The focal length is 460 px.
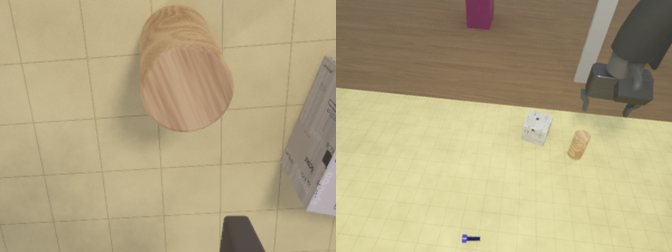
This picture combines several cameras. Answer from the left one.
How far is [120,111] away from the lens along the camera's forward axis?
0.907ft

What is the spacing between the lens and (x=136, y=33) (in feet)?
0.840

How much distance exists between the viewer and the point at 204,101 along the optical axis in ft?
0.634

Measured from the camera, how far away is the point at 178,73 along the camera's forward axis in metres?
0.187

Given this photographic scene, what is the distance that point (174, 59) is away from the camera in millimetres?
185

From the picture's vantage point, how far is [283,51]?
0.872 ft

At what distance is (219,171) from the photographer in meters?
0.299

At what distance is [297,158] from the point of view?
10.75 inches

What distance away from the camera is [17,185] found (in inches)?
11.64
